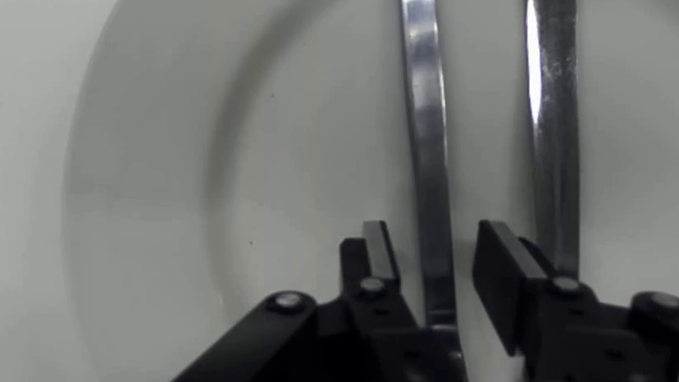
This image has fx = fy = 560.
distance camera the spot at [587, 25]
182 mm.
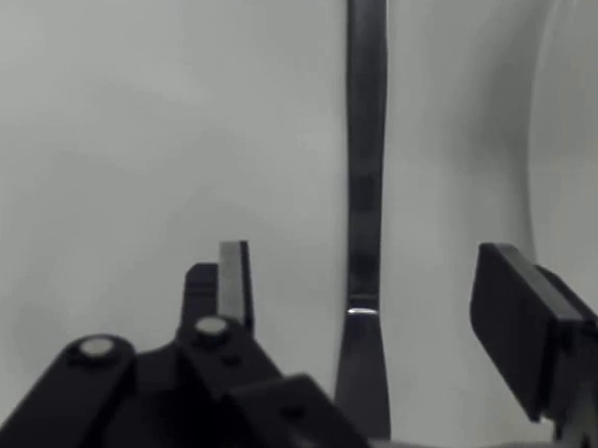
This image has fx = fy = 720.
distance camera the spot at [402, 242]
211 mm.
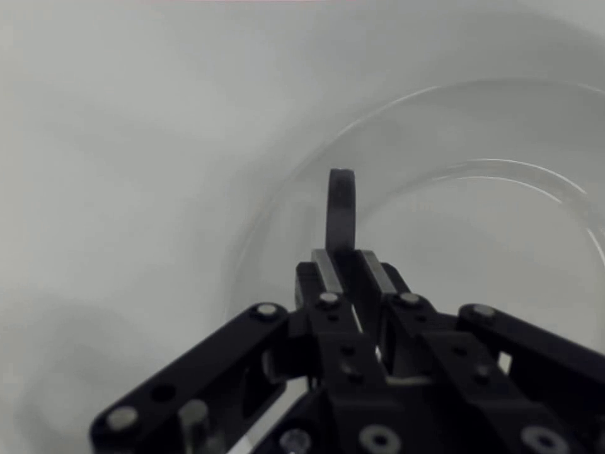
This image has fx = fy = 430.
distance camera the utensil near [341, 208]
174 mm.
